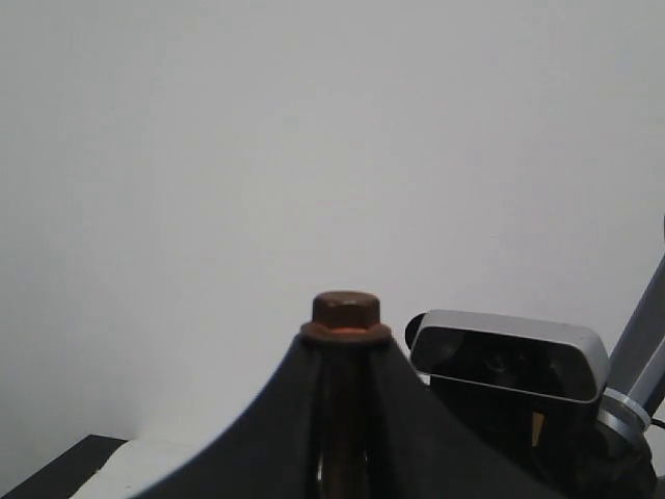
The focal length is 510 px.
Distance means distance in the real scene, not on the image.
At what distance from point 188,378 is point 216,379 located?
4.2cm

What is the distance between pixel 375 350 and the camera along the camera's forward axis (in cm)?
10.5

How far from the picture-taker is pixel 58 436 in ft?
2.587

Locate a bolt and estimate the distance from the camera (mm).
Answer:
(345, 313), 107 mm

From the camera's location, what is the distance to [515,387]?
207mm

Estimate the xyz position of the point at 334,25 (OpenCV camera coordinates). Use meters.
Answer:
(0.001, -0.239, 0.609)

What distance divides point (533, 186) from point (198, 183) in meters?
0.430

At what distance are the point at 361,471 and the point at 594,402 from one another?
5.36 inches

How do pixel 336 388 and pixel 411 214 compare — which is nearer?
pixel 336 388

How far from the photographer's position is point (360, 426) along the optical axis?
0.105 meters

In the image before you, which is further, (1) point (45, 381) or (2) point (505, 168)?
(1) point (45, 381)

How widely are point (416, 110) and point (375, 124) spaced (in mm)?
52

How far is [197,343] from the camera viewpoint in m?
0.740

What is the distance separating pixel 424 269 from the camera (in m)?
0.676

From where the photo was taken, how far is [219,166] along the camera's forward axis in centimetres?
67.9

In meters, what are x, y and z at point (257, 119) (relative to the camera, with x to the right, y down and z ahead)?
(-0.098, -0.139, 0.657)

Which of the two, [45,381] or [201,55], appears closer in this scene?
[201,55]

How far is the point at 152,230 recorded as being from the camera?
0.709 metres
